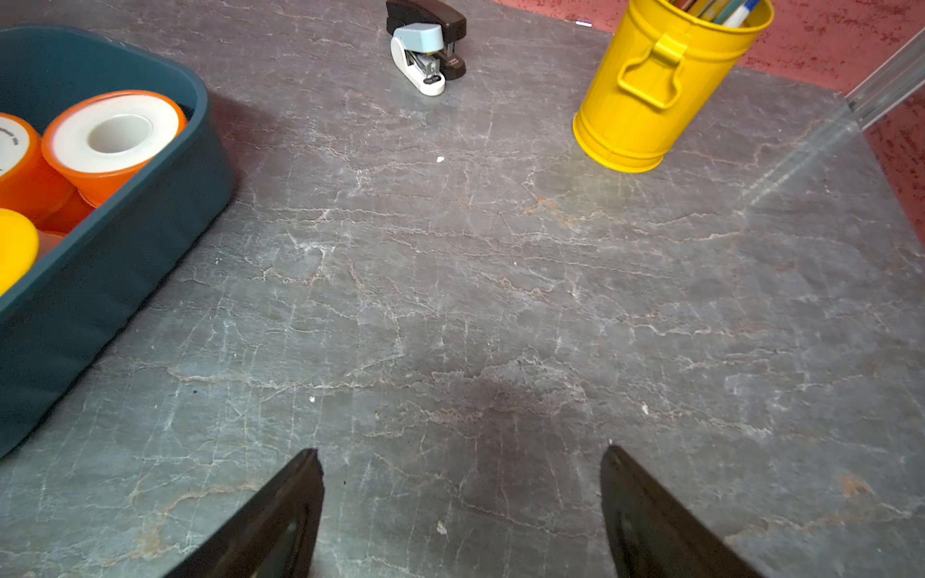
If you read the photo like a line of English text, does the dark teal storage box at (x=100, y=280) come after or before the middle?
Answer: before
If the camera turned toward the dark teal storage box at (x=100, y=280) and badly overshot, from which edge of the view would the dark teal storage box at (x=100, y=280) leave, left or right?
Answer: right
